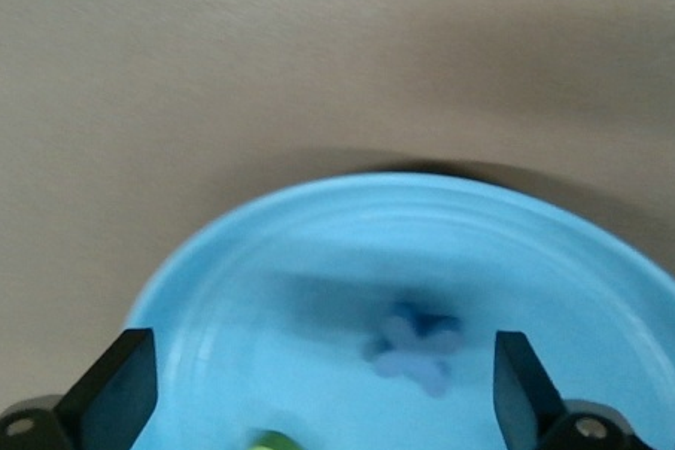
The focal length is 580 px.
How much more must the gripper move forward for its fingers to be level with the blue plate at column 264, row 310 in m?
0.028 m.
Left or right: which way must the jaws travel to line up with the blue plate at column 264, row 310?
Left.
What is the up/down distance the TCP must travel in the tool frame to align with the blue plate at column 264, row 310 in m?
0.005 m up.
